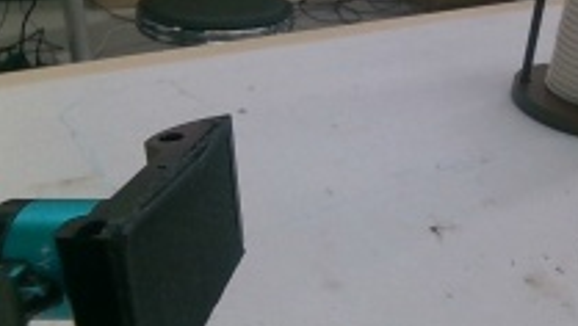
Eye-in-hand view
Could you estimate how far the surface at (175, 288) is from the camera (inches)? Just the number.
3.3
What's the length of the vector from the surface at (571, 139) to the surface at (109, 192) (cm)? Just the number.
26.3
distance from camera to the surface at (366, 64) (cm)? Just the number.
45.0
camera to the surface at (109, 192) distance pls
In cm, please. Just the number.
29.9
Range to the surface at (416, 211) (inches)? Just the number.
11.2
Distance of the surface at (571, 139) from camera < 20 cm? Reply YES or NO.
NO.
